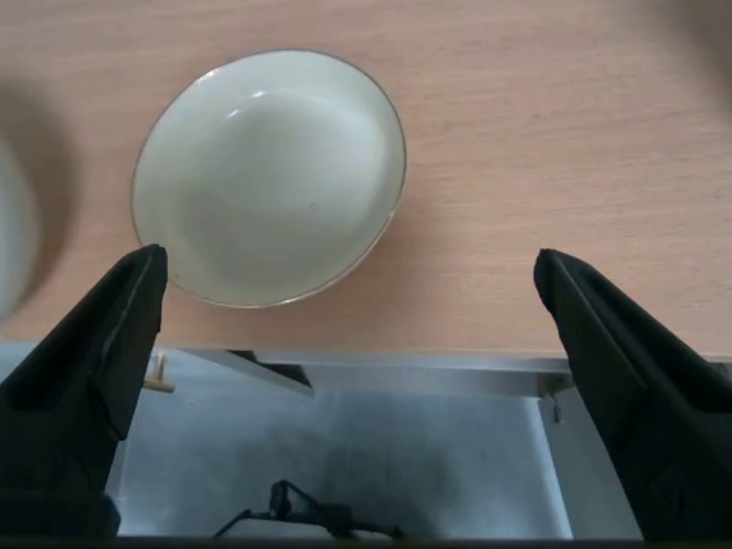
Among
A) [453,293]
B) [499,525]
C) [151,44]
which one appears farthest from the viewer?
[499,525]

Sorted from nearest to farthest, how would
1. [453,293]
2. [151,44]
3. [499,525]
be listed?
[453,293]
[151,44]
[499,525]

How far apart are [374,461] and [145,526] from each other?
0.497 meters

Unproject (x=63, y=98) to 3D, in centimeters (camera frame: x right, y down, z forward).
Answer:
(-22.4, -13.1, 35.2)

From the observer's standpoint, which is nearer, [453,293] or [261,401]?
[453,293]

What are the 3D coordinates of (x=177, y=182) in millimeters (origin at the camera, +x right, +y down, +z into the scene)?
(-117, -57, 303)

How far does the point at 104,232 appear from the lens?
0.297 metres

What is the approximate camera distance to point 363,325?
9.84 inches

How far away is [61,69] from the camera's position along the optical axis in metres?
0.365

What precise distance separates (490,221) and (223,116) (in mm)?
182

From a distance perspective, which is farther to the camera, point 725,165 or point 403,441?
point 403,441

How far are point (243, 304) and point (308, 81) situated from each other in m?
0.144

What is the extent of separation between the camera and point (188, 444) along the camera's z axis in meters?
1.011

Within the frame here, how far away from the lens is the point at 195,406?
1.027 meters

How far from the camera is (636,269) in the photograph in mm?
243

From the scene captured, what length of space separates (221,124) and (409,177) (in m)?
0.130

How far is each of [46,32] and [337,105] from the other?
0.278 metres

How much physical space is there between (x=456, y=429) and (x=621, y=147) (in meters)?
0.769

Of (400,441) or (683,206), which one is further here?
(400,441)

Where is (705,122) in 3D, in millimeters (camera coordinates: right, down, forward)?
(170, -76, 267)

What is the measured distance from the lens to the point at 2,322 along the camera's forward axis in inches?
10.82

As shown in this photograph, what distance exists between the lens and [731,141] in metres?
0.261

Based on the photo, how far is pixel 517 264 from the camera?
9.90 inches
